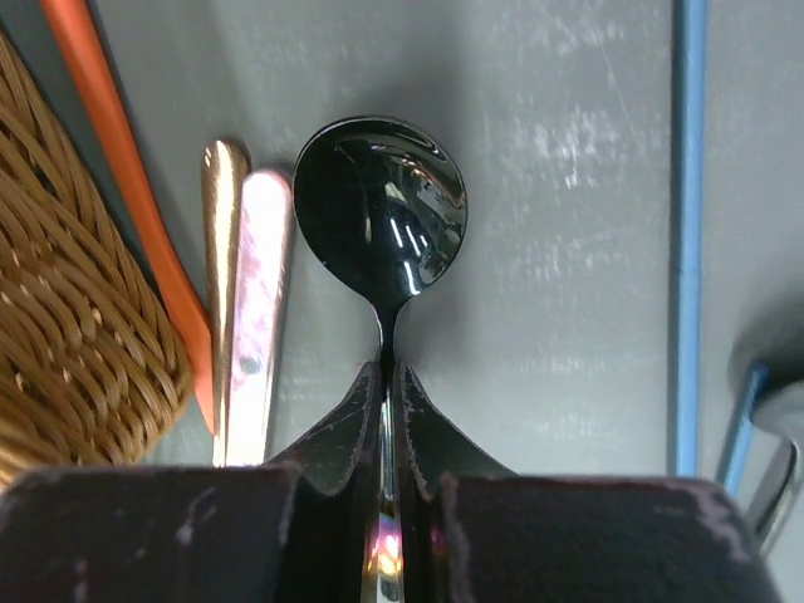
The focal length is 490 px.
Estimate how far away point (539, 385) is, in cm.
15.1
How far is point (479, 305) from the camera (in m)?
0.138
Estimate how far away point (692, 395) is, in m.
0.146
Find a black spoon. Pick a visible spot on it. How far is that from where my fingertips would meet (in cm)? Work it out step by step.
Where the fingertips would meet: at (389, 372), depth ≈ 14.9 cm
Black spoon: at (381, 207), depth ≈ 11.5 cm
Forward = object depth - fingertip depth = 11.5 - 14.9 = -3.4 cm
Right of the fingertips ≈ -0.1 cm
Down from the fingertips ≈ -4.3 cm
Straight-line distance = √(forward² + right² + down²) = √((-3.4)² + (-0.1)² + (-4.3)²) = 5.5 cm
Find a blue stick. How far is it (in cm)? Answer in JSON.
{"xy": [685, 239], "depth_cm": 12.2}
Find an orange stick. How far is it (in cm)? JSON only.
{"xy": [119, 176], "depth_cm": 12.1}
